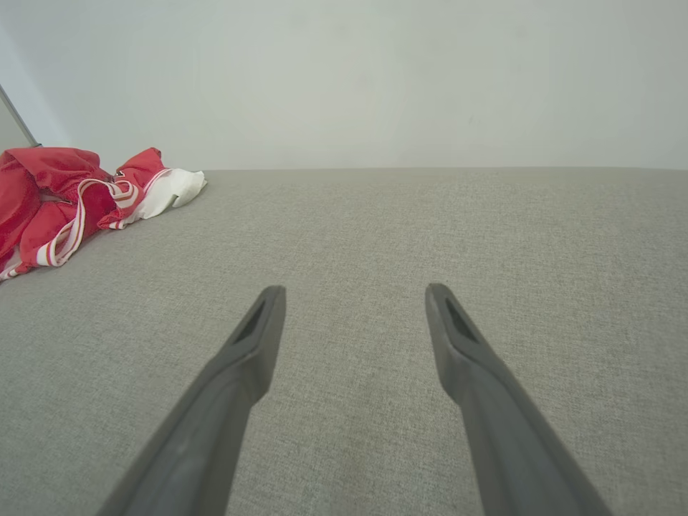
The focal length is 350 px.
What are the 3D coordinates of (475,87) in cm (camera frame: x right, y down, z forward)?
(20.4, -26.6, 53.2)

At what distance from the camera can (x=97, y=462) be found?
0.203 m

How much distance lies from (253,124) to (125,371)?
2.003 ft

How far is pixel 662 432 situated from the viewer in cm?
14.4

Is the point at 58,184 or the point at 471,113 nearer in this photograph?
the point at 58,184

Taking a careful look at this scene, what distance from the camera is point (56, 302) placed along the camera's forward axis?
12.78 inches

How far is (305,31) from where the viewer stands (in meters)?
0.591

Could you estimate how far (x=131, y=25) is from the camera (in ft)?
2.366

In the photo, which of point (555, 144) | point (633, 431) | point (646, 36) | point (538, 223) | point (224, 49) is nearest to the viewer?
point (633, 431)

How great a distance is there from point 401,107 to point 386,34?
0.113 meters

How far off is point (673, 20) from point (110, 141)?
116.4 cm

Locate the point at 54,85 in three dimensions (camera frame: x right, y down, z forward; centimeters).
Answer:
(-74.2, -44.1, 90.8)

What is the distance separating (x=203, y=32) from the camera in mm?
667

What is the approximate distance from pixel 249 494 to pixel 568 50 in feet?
1.995

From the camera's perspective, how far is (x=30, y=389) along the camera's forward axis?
0.838ft

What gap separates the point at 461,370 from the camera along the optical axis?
7.8cm

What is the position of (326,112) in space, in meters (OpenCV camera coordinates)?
(-0.032, -0.272, 0.657)

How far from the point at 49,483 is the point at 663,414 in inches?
12.71

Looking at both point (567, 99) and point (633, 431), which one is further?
point (567, 99)

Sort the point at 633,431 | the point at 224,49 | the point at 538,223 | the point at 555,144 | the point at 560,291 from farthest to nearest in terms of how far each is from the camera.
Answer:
the point at 224,49 > the point at 555,144 > the point at 538,223 > the point at 560,291 > the point at 633,431

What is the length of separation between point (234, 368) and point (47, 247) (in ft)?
1.356

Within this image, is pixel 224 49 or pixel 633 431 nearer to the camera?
pixel 633 431

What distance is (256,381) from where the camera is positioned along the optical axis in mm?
83
